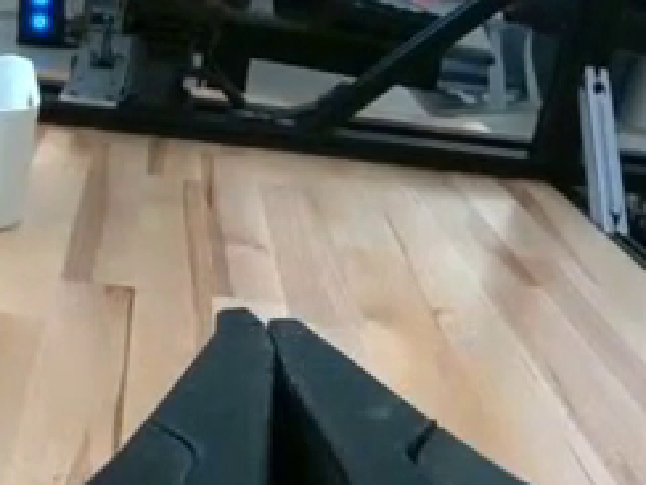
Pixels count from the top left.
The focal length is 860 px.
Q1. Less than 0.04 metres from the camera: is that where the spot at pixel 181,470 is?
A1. no

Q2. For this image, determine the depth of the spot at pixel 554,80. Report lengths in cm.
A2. ~78.3 centimetres

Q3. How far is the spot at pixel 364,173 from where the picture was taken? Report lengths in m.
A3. ~0.724 metres

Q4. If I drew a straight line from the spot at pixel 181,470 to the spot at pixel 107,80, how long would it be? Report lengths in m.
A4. ~0.696 metres

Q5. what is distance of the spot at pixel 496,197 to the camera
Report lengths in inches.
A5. ~29.0 inches

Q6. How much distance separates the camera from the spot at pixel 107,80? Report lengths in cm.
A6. ~72.0 centimetres

